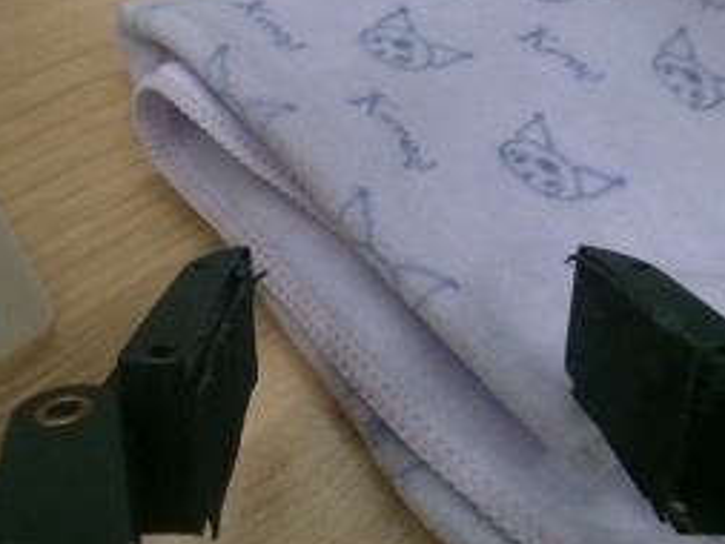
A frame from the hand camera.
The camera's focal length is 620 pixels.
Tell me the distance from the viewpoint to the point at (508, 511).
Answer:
0.115 meters
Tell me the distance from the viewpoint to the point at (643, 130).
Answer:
0.159 meters
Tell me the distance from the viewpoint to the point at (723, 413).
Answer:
0.071 meters
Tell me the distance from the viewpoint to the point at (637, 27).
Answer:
0.179 meters
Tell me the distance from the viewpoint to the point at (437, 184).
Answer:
0.137 meters
